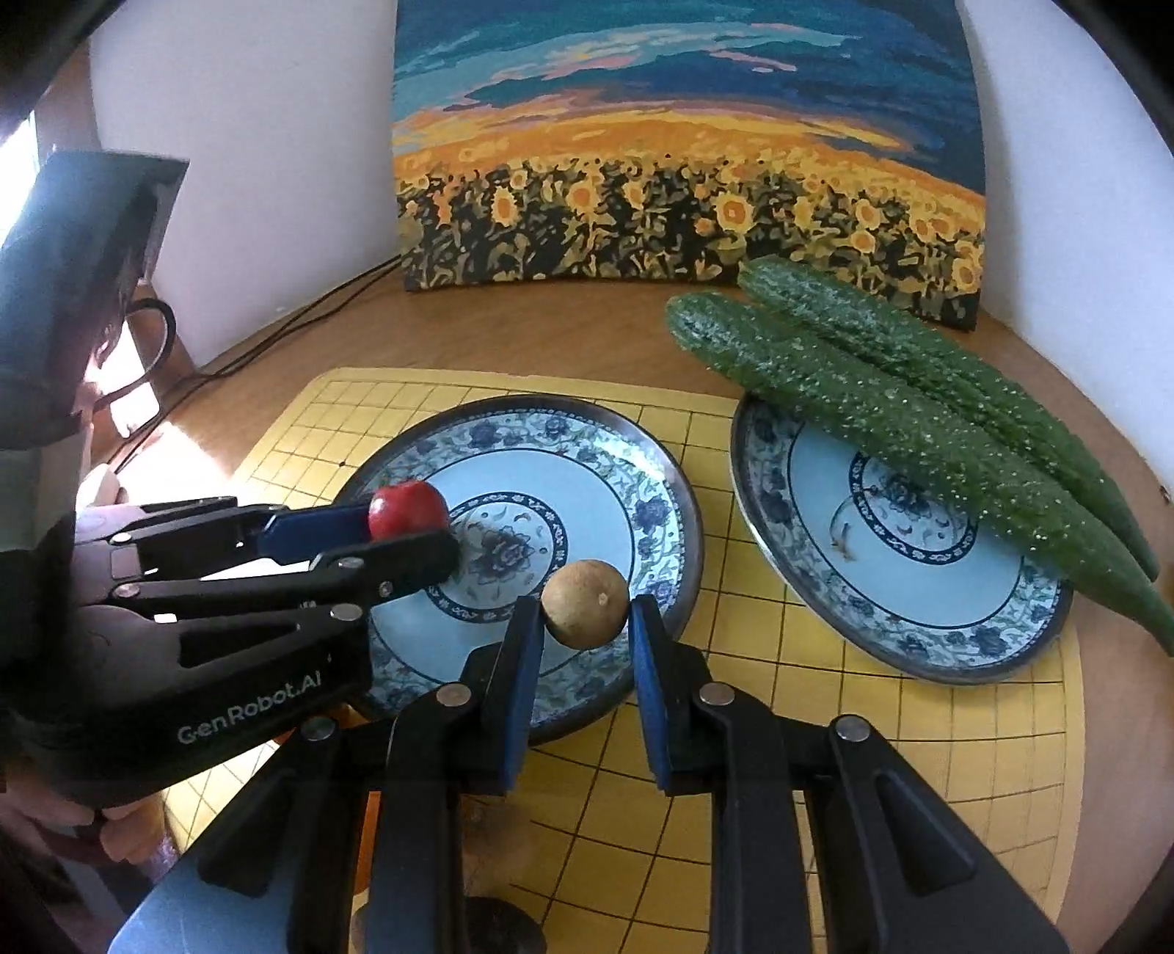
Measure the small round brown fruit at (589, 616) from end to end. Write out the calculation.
Real size ≈ 2.3 cm
Endpoints: (578, 561), (596, 648)
Apparent size = √((596 - 578)² + (648 - 561)²) = 89 px
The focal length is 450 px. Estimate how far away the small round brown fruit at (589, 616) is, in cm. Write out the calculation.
Distance = focal length · real size / apparent size = 450 · 2.3 / 89 = 11.6 cm
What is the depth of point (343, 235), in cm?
36.1
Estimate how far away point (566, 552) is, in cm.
15.9
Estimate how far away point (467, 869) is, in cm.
9.4
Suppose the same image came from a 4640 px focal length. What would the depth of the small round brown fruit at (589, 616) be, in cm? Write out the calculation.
Distance = focal length · real size / apparent size = 4640 · 2.3 / 89 = 119.9 cm
